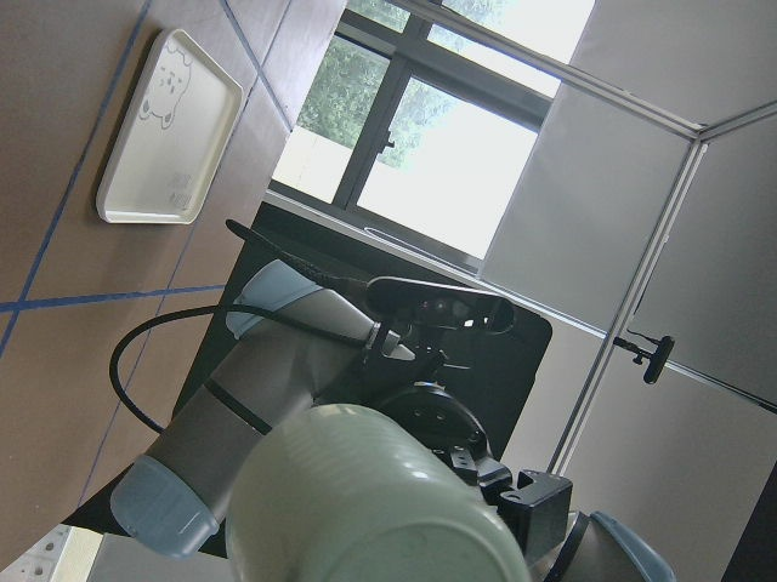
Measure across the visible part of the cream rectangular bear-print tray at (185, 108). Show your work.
True size ≈ 22.5 cm
Edge pixels: (140, 222), (206, 52)
Apparent size = √((206 − 140)² + (222 − 52)²) = 182 px
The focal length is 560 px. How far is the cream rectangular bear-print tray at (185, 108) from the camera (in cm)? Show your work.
Depth = focal length × true size ÷ apparent size = 560 × 22.5 ÷ 182 = 69.2 cm
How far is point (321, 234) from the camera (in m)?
2.161
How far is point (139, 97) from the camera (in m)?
0.586
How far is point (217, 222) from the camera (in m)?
1.063
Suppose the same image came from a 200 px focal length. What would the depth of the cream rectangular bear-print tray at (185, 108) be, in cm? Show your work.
Depth = focal length × true size ÷ apparent size = 200 × 22.5 ÷ 182 = 24.7 cm
